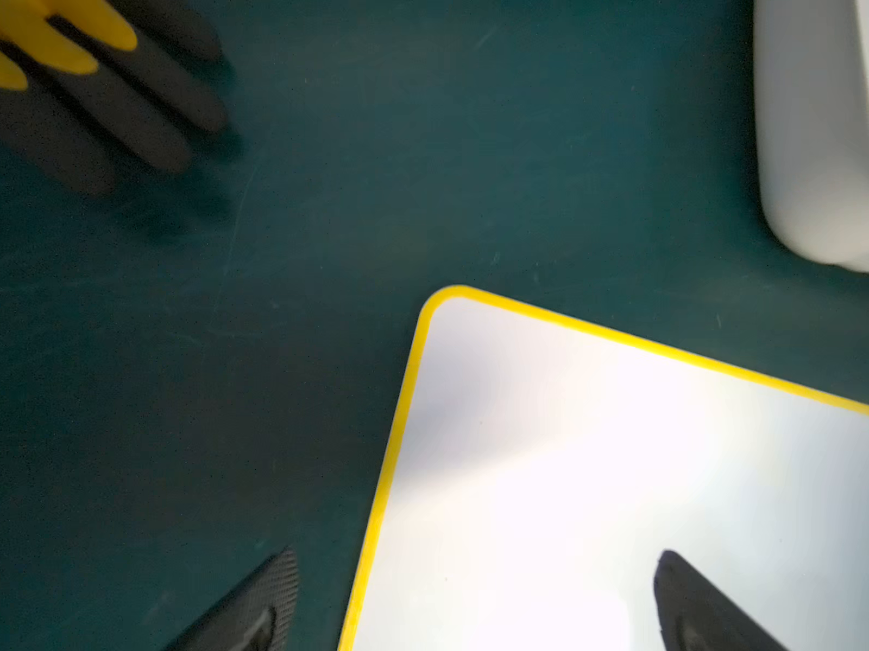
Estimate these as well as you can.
Need the left-right offset of the yellow-rimmed whiteboard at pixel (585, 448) wrt the fingertips. (Unit: millimetres) No need to be exact. Say it as you would aloud.
=> right fifty-five millimetres
How far forward must the end effector still travel before its fingertips come level with the yellow-rimmed whiteboard in millimetres? No need to be exact. Say it as you would aloud.
=> seventy-seven millimetres
